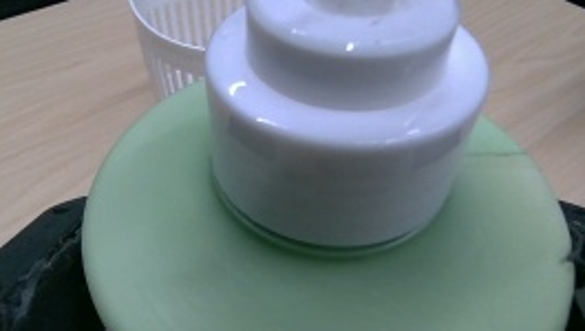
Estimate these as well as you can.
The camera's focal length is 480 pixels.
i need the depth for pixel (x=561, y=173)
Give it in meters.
Around 0.349 meters.
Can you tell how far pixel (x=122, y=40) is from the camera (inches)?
Around 17.6 inches.
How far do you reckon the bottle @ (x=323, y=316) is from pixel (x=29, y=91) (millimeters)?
Around 407 millimeters.
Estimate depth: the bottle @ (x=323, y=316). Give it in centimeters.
Around 5.6 centimeters.
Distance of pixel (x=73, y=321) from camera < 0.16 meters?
Yes.
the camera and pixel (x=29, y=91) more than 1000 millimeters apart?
No.
